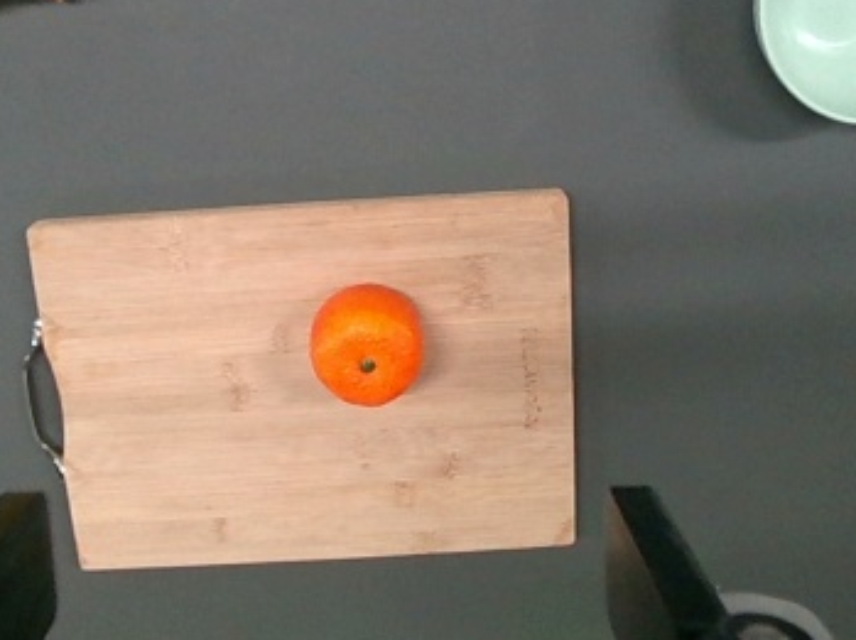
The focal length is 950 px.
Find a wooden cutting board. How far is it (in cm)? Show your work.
Location: (214, 452)
Edge pixels: (61, 395), (570, 366)
Span in pixels = √((570 - 61)² + (395 - 366)²) = 510 px
Actual span ≈ 32.4 cm
Depth = focal length · actual span / span in pixels = 950 · 32.4 / 510 = 60.4 cm
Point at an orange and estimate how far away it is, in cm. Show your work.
Location: (366, 334)
Edge pixels: (366, 283), (366, 405)
Span in pixels = 405 - 283 = 122 px
Actual span ≈ 7.2 cm
Depth = focal length · actual span / span in pixels = 950 · 7.2 / 122 = 56.1 cm
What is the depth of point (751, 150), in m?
0.580
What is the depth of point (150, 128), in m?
0.579
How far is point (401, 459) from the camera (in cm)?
61.2
